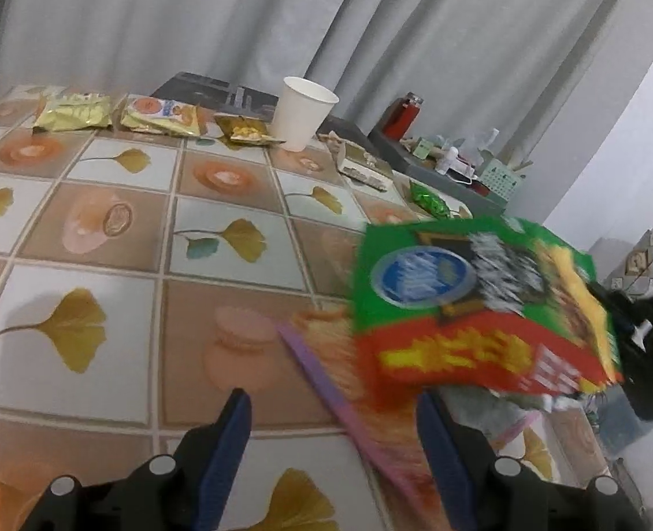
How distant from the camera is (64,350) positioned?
13.2 centimetres

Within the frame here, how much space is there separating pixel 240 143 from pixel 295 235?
0.608ft

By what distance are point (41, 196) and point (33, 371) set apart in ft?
0.503

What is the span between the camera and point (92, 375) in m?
0.130

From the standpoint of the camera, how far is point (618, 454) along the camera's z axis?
3.367ft

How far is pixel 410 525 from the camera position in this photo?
13.4cm

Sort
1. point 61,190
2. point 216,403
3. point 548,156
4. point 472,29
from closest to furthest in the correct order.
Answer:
point 216,403 → point 61,190 → point 472,29 → point 548,156

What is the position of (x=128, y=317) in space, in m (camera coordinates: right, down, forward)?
(-0.103, 0.024, 0.164)

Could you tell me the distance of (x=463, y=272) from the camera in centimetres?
20.7

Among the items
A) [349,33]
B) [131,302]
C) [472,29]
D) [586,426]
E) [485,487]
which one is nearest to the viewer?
[485,487]

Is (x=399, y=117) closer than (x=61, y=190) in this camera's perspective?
No

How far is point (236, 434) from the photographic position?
8.9 cm

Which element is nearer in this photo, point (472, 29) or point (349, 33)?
point (349, 33)

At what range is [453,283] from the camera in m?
0.202

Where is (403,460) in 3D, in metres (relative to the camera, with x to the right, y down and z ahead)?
(0.040, 0.099, 0.161)

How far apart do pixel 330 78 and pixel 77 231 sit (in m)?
0.969

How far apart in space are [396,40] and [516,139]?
0.786 metres

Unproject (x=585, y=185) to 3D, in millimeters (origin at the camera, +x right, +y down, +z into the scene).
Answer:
(1072, -373, 1177)

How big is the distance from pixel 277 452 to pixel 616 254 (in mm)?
1997

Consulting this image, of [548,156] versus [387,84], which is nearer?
[387,84]

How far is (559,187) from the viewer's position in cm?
121.4

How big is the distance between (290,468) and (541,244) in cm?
21.5

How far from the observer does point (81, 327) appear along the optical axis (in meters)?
0.146
